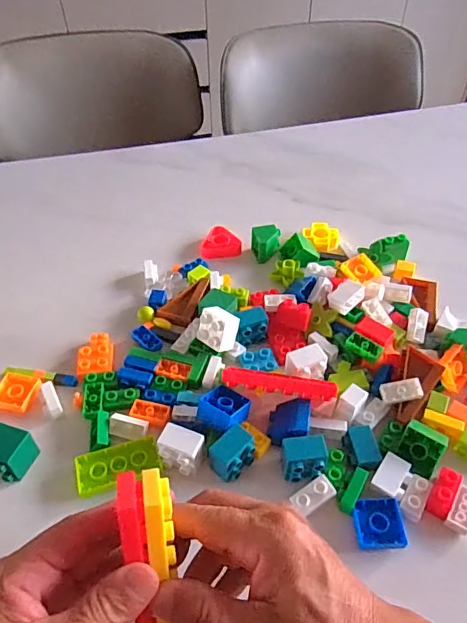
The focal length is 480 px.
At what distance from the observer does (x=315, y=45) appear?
42.71 inches

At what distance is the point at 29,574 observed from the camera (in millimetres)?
242

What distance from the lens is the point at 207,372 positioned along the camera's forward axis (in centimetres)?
43.5

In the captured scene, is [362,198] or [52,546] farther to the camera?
[362,198]

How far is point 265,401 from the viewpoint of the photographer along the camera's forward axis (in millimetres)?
419

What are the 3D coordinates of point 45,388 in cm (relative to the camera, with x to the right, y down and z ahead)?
(-16.6, 6.8, 42.4)

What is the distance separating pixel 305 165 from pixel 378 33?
0.598 m

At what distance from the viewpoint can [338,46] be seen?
1088 mm

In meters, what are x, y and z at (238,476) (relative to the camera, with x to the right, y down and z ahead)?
(0.004, 0.130, 0.377)

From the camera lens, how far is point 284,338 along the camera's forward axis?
46.6cm

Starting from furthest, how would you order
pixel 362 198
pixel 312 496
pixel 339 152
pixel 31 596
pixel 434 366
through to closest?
1. pixel 339 152
2. pixel 362 198
3. pixel 434 366
4. pixel 312 496
5. pixel 31 596

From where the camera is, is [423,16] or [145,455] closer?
[145,455]

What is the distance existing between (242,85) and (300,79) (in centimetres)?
13.8

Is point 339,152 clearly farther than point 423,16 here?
No

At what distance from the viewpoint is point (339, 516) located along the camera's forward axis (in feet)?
1.165

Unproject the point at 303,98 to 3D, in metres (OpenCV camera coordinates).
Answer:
(0.167, -0.505, 1.137)

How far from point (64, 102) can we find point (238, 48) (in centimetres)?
41.4

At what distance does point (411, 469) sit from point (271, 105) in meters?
0.971

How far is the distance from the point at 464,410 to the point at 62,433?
341mm

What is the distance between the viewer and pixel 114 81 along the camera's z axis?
1111 millimetres

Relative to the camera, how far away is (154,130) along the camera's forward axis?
1171 mm

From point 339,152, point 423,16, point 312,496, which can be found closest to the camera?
point 312,496

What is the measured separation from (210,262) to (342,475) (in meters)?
0.288
